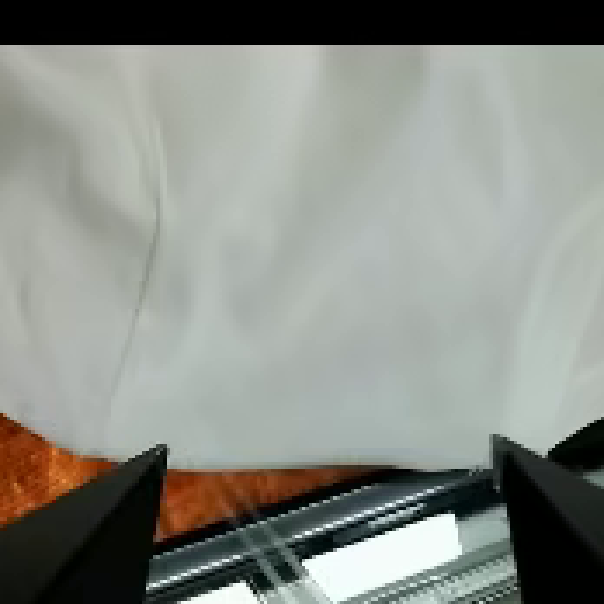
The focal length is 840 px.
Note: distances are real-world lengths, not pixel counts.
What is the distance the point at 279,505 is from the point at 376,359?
6.1 centimetres

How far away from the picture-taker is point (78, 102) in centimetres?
24.3

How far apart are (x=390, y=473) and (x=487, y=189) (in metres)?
0.108

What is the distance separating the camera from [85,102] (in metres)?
0.244

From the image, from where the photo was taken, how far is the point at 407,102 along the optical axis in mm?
281

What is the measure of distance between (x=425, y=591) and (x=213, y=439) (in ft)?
0.357

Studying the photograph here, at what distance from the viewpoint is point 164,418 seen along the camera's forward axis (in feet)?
0.863

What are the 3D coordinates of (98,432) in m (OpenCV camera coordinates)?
(-0.063, 0.041, 0.258)

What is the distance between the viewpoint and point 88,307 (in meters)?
0.252

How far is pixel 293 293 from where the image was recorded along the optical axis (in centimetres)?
27.4

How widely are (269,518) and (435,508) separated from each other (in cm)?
6.6

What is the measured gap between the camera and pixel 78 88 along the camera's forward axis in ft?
0.798

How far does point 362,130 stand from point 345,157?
0.011 meters

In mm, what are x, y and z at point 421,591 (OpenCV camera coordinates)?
(46, 111, 312)

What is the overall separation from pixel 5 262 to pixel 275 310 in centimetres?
8.4

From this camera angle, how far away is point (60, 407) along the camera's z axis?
0.254 m

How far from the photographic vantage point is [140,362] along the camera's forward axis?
25.7cm

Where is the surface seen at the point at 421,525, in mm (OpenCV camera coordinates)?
(45, 84, 310)
